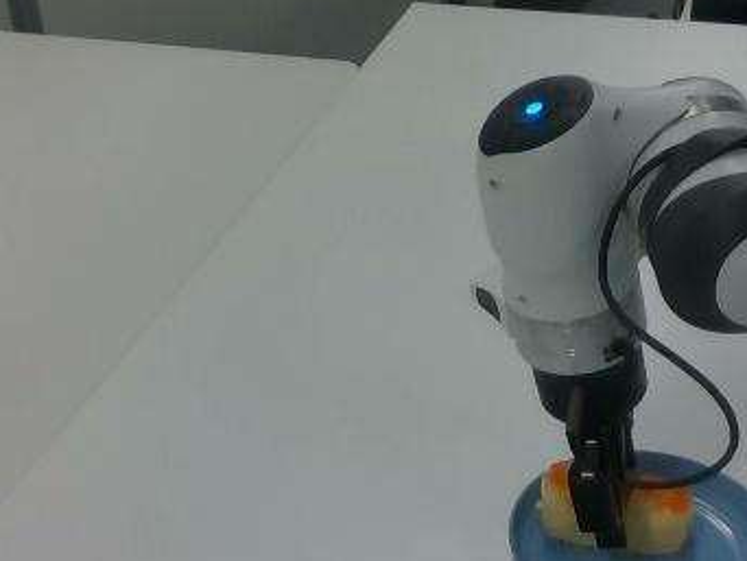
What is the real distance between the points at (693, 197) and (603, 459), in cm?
23.7
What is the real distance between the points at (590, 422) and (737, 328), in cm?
16.9
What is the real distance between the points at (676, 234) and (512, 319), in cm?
15.5
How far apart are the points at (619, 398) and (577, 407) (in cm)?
2.8
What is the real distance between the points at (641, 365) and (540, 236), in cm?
15.3
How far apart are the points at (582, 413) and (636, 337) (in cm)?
6.6
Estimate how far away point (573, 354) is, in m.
0.840
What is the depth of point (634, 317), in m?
0.841
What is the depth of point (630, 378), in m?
0.873
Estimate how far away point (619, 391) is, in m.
0.874
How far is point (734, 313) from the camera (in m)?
0.723
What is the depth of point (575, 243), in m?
0.783
